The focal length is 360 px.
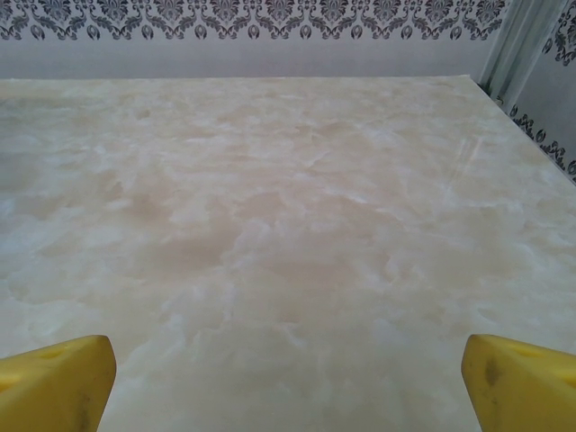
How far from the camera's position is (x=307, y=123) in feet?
1.123

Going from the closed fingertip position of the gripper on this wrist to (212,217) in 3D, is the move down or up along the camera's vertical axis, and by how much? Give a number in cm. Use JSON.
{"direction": "up", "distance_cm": 3.7}

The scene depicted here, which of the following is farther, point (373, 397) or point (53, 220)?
point (53, 220)

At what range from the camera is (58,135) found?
32.0 centimetres

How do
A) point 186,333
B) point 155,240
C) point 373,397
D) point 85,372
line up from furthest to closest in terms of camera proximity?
point 155,240 → point 186,333 → point 373,397 → point 85,372

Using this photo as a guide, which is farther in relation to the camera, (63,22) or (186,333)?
(63,22)

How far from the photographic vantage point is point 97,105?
0.358 metres

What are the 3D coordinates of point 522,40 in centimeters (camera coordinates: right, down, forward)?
(27.3, -20.8, 40.7)

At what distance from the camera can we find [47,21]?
380 millimetres

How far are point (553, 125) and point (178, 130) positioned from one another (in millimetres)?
400

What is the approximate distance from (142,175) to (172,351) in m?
0.153

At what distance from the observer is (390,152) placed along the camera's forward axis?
12.26 inches

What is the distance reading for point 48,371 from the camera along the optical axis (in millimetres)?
70

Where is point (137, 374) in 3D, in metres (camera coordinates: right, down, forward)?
(-0.074, 0.076, 0.173)

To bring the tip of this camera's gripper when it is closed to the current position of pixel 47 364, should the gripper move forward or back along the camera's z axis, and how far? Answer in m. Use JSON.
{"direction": "back", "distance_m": 0.020}

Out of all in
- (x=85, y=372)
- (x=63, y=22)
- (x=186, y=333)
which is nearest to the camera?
(x=85, y=372)

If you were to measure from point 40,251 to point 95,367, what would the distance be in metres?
0.181

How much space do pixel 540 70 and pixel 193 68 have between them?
1.327 ft

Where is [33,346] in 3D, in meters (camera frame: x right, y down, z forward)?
(-0.132, 0.066, 0.182)

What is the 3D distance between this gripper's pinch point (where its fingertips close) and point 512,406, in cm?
5.1

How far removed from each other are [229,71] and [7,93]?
0.783 ft

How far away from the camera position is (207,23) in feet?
1.289

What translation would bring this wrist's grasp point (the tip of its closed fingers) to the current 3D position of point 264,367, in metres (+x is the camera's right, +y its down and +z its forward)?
(-0.013, 0.039, 0.084)

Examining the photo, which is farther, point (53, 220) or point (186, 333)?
point (53, 220)

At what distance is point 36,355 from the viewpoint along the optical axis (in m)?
0.077

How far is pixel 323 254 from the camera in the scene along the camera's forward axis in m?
0.230

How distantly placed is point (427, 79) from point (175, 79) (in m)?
0.297
